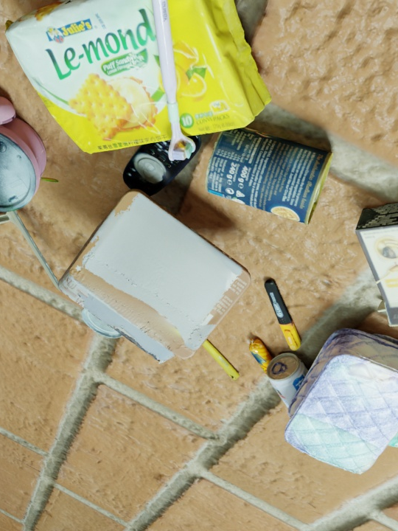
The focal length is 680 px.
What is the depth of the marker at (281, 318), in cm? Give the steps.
Edge pixels: (267, 279), (298, 349)
Physical span parallel to the image plane: about 10.0 cm
Span in the image = sqrt((298 - 267)^2 + (349 - 279)^2) = 77 px
Depth = focal length * physical span / span in the image = 680 * 10.0 / 77 = 88.3 cm
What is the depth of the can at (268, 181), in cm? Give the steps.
Edge pixels: (212, 151), (321, 188)
Physical span parallel to the image plane: about 11.5 cm
Span in the image = sqrt((321 - 212)^2 + (188 - 151)^2) = 115 px
Depth = focal length * physical span / span in the image = 680 * 11.5 / 115 = 68.0 cm
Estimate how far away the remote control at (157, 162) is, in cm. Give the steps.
Edge pixels: (197, 135), (143, 192)
Physical span parallel to the image plane: about 8.7 cm
Span in the image = sqrt((197 - 143)^2 + (192 - 135)^2) = 79 px
Depth = focal length * physical span / span in the image = 680 * 8.7 / 79 = 74.9 cm
